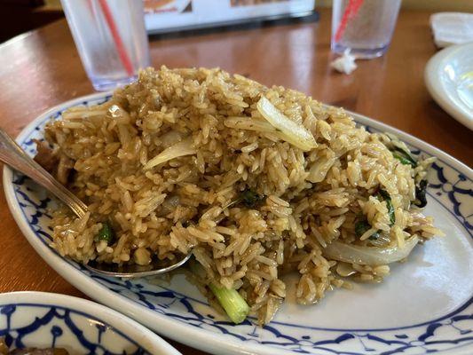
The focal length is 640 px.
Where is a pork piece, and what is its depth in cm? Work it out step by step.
Location: (53, 161)
Opposite edges: (35, 142), (68, 177)
Span in the image = sqrt((68 - 35)^2 + (177 - 142)^2) = 48 px
True span: about 3.1 cm
Distance from the camera = focal length * true span / span in the image = 640 * 3.1 / 48 = 41.3 cm
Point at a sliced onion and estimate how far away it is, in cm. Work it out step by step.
Location: (368, 253)
Opposite edges: (323, 254), (412, 249)
Span in the image = sqrt((412 - 323)^2 + (254 - 249)^2) = 89 px
True span: about 5.1 cm
Distance from the camera = focal length * true span / span in the image = 640 * 5.1 / 89 = 36.7 cm
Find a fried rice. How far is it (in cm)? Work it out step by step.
Location: (237, 186)
Opposite edges: (53, 154), (431, 218)
Span in the image = sqrt((431 - 53)^2 + (218 - 154)^2) = 383 px
True span: about 21.8 cm
Distance from the camera = focal length * true span / span in the image = 640 * 21.8 / 383 = 36.4 cm
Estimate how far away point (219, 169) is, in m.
0.366
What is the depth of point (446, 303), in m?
0.349
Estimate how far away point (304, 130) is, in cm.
36.0
